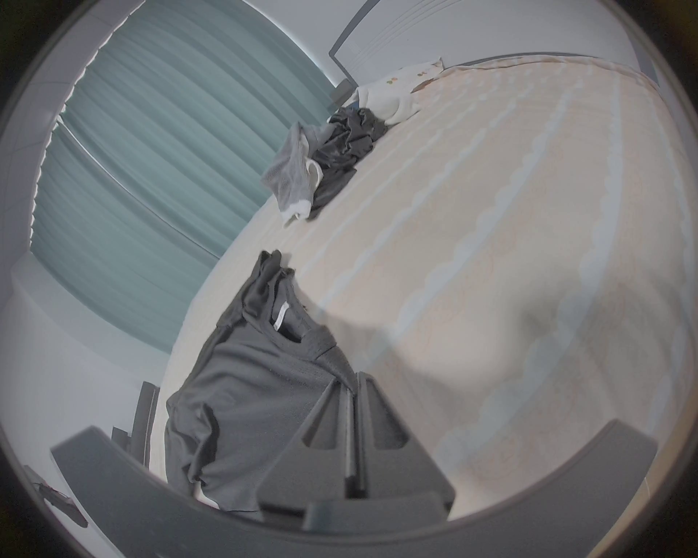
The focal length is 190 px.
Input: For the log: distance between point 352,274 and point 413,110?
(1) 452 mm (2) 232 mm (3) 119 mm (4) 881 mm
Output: (1) 452 mm
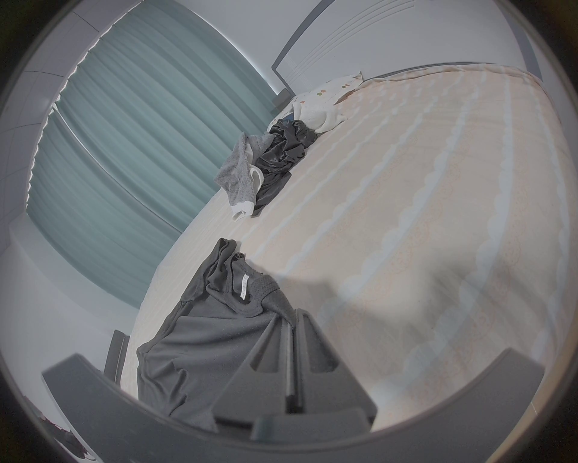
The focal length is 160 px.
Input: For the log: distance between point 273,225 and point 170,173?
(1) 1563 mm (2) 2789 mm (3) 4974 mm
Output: (1) 1563 mm
